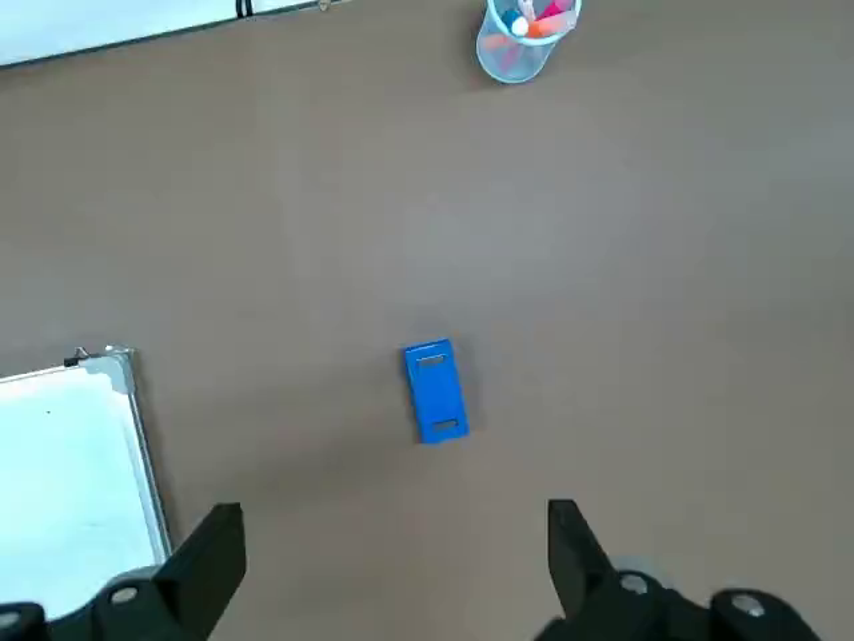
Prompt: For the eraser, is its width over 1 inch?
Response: Yes

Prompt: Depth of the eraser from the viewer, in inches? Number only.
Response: 22.0

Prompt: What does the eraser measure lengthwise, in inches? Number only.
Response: 4.3

